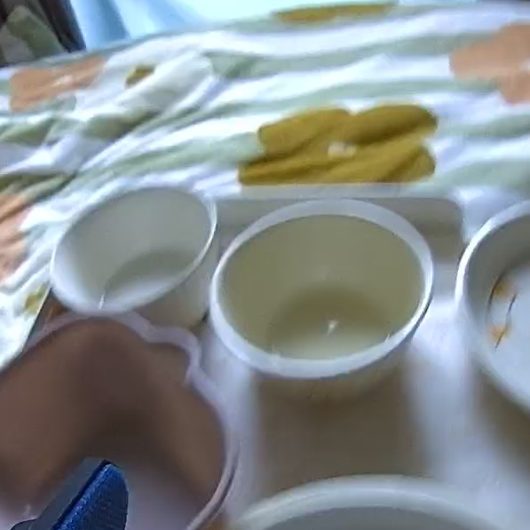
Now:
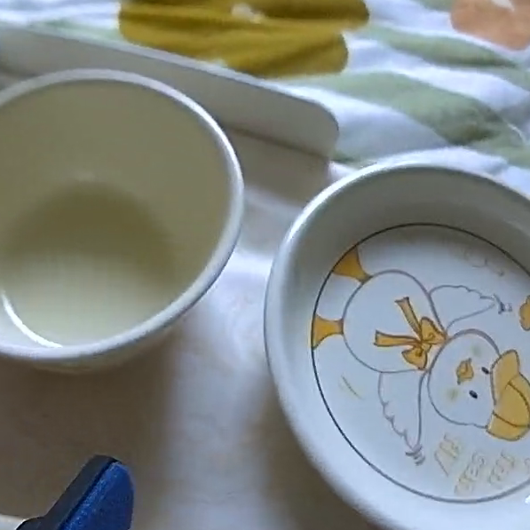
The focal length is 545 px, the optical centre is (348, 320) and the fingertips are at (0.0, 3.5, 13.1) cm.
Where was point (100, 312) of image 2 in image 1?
[348, 360]
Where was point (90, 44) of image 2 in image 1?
[258, 199]
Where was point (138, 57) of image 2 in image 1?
[301, 197]
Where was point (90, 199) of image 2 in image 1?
[317, 294]
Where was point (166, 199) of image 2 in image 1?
[372, 280]
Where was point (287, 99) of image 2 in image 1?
[418, 200]
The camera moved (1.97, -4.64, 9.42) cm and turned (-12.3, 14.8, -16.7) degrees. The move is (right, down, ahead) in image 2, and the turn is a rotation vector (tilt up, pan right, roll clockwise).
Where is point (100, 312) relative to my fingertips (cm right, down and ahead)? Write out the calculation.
Match in image 1: (348, 360)
Lens distortion: too large to triangulate
Depth: about 18.0 cm
Right of the camera: about -8.8 cm
Down from the camera: about -0.3 cm
Offset = (right, down, depth) - fingertips = (-8.8, -0.3, 18.0) - (0.0, 3.5, 13.1) = (-8.8, -3.8, 4.9) cm
If I closed now, would that point be between the fingertips? no
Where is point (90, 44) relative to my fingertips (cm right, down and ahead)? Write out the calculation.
Match in image 1: (258, 199)
Lens distortion: too large to triangulate
Depth: about 19.6 cm
Right of the camera: about -11.2 cm
Down from the camera: about -12.0 cm
Offset = (right, down, depth) - fingertips = (-11.2, -12.0, 19.6) - (0.0, 3.5, 13.1) = (-11.2, -15.5, 6.5) cm
If I closed now, would that point be between the fingertips? no
